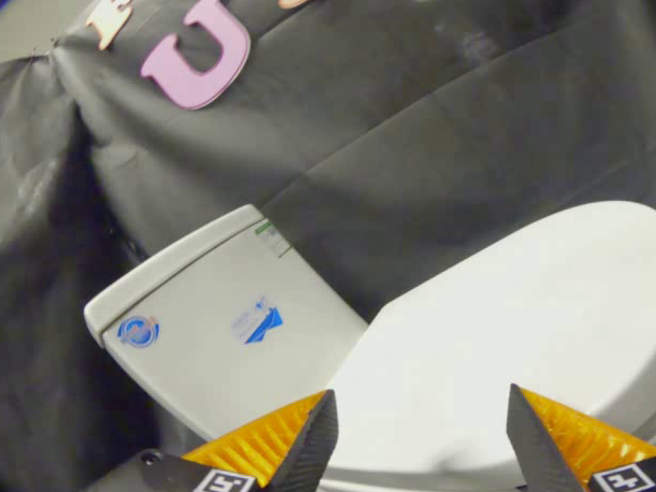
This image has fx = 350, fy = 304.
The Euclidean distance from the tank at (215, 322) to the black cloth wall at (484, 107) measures 614 mm.
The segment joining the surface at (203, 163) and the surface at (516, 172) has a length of 671 mm.
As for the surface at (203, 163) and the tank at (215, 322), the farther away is the surface at (203, 163).
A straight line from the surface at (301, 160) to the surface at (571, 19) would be 682 mm long.
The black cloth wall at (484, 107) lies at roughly 576 mm from the camera.
